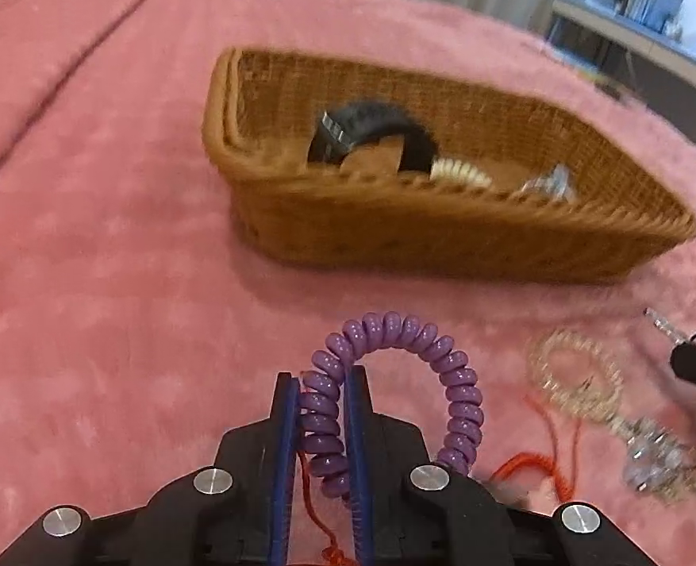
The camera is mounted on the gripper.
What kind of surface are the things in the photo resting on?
A soft pink blanket or cloth
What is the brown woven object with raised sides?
It is a wicker-style basket.
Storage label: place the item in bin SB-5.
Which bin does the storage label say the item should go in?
The item should go in bin SB-5.
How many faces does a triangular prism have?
Five faces
What's the distance to the basket near (444, 232) from the camera position in meters?
around 0.207 metres
What's the depth to the crystal trinket near (658, 459) in meters?
around 0.169 metres
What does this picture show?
A gripper holds a purple coiled hair tie above a pink cloth, with a brown woven basket and some small accessories nearby.
